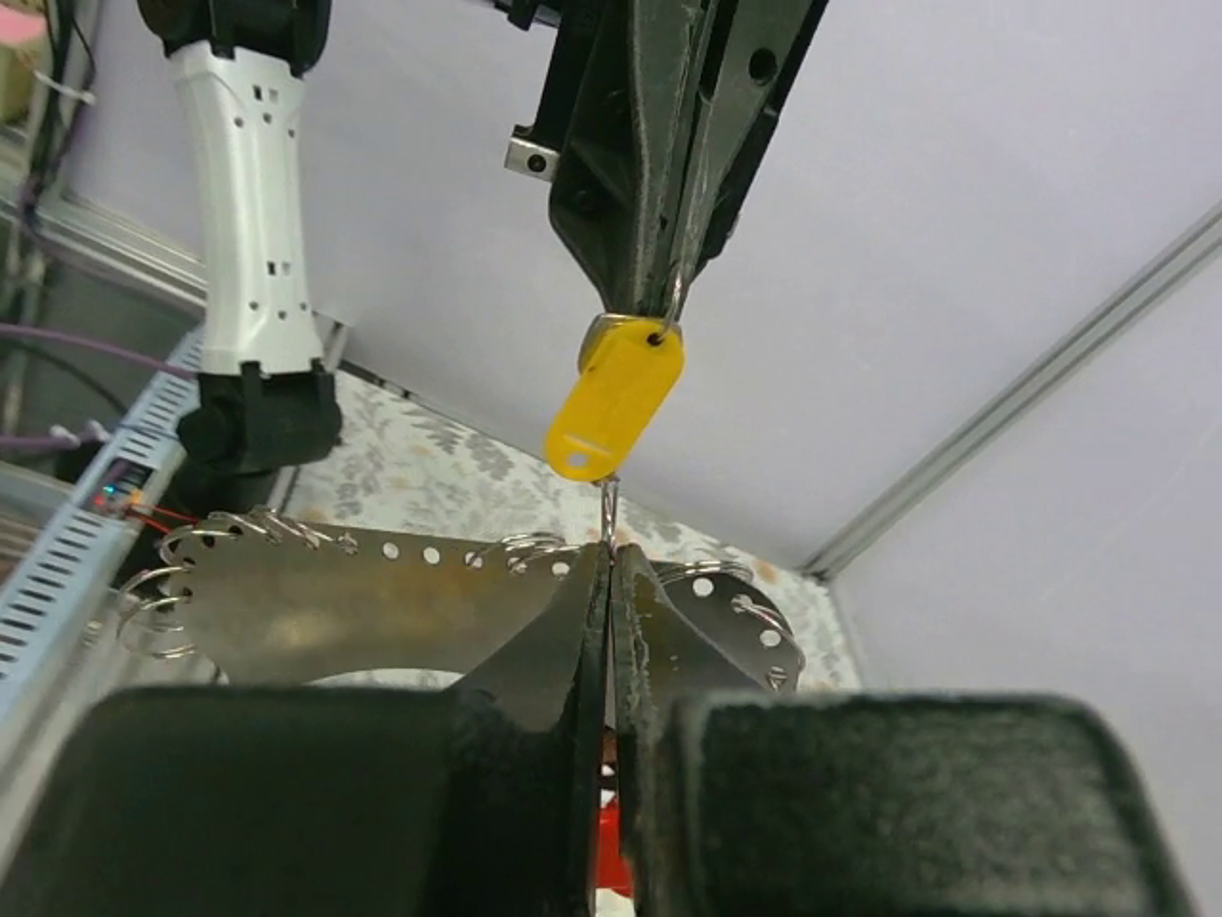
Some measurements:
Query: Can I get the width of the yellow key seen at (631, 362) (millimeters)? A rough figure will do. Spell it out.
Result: Twenty millimetres.
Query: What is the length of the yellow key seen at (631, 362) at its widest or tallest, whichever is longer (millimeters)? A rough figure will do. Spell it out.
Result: Forty-four millimetres.
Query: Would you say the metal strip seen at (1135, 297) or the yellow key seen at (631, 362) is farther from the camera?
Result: The metal strip.
